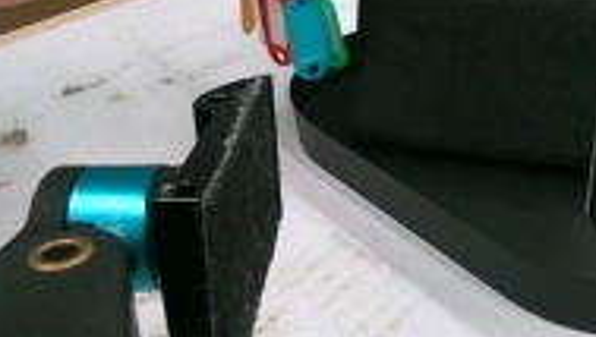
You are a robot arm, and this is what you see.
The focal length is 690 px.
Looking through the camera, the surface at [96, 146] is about 46.6 centimeters away.
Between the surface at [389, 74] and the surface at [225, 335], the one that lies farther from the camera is the surface at [389, 74].
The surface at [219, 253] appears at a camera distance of 8.7 centimeters.
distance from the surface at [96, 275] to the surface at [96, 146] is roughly 41.0 centimeters
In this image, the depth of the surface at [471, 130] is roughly 37.0 centimeters.
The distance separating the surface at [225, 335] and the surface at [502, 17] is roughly 30.9 centimeters.
